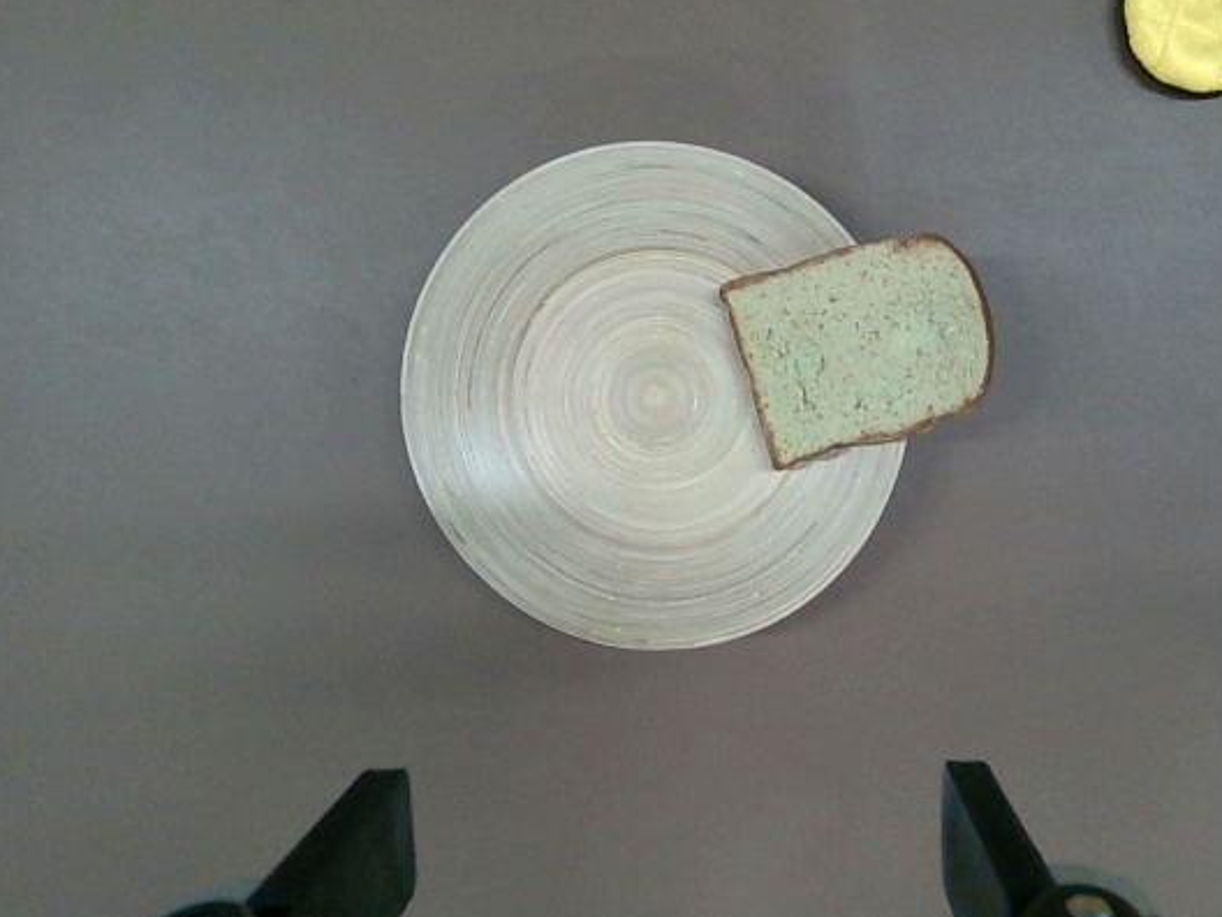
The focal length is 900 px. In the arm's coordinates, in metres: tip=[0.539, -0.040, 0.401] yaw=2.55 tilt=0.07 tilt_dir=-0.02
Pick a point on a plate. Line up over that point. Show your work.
Plate: pixel (584, 438)
Where the gripper would land: (761, 462)
Error right in the image ~ -0.112 m
Error up in the image ~ 0.015 m
Image right, in the arm's axes = (cos(yaw), sin(yaw)) = (cos(2.55), sin(2.55)) = (-0.830, 0.558)
Image up, in the arm's axes = (-sin(yaw), cos(yaw)) = (-0.558, -0.830)
Move = error right * image right + error up * image up = -0.112 * (-0.830, 0.558) + 0.015 * (-0.558, -0.830) = (0.085, -0.075) m
Goal = tip + move = (0.539, -0.040) + (0.085, -0.075) = (0.624, -0.115) m
Length of the move = sqrt(0.085**2 + (-0.075)**2) = 0.113 m
Lined up before moving (within 0.02 m)? 0.113 >= 0.02, so no
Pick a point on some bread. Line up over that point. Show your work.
Bread: pixel (866, 339)
Where the gripper would land: (761, 462)
Error right in the image ~ 0.062 m
Error up in the image ~ 0.075 m
Image right, in the arm's axes = (cos(yaw), sin(yaw)) = (cos(2.55), sin(2.55)) = (-0.830, 0.558)
Image up, in the arm's axes = (-sin(yaw), cos(yaw)) = (-0.558, -0.830)
Move = error right * image right + error up * image up = 0.062 * (-0.830, 0.558) + 0.075 * (-0.558, -0.830) = (-0.093, -0.028) m
Goal = tip + move = (0.539, -0.040) + (-0.093, -0.028) = (0.446, -0.068) m
Length of the move = sqrt((-0.093)**2 + (-0.028)**2) = 0.097 m
Lined up before moving (within 0.02 m)? 0.097 >= 0.02, so no
